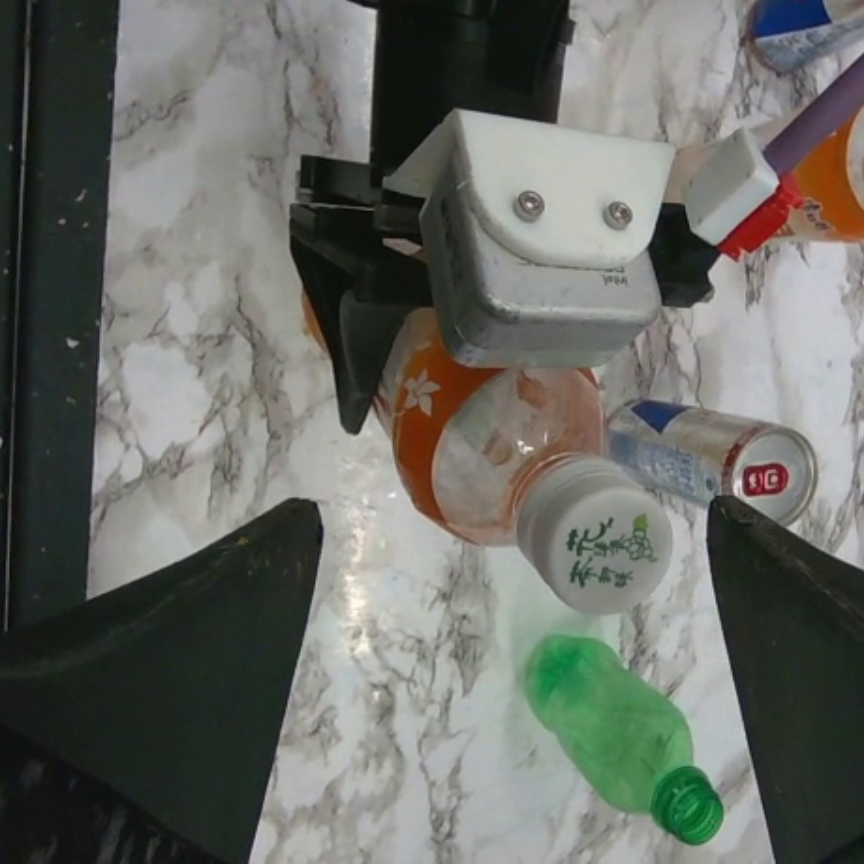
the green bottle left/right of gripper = right
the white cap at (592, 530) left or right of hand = right
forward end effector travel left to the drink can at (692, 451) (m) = 0.145
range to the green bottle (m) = 0.374
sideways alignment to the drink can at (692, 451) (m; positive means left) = -0.084
